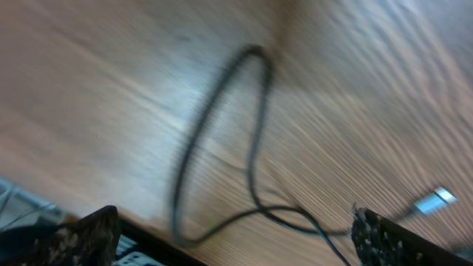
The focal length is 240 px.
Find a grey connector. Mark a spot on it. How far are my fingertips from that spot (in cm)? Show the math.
Where the fingertips would meet: pixel (234, 218), depth ≈ 9.5 cm
Grey connector: pixel (440, 198), depth ≈ 20.3 cm
Ahead = object depth − fingertip depth = 20.3 − 9.5 = 10.8 cm
Right of the fingertips ≈ 17.5 cm
Down from the fingertips ≈ 2.2 cm
Distance = √(ahead² + right² + down²) = √(10.8² + 17.5² + 2.2²) = 20.7 cm
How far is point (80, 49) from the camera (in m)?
0.18
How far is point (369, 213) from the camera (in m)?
0.09
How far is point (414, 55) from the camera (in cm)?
14.1
